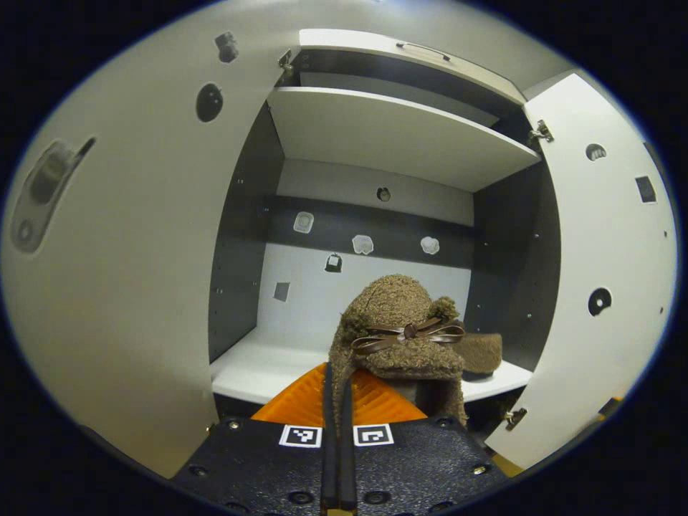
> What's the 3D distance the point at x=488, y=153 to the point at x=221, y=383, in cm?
It's about 58.4 cm.
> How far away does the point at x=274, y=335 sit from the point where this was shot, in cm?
Somewhere near 43.6 cm.
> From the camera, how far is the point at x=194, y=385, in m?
The camera is 0.154 m from the point at x=194, y=385.
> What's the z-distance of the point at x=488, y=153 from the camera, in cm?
Somewhere near 32.7 cm.
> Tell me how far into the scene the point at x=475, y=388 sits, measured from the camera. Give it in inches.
Depth: 9.2 in.
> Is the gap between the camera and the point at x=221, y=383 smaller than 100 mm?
no
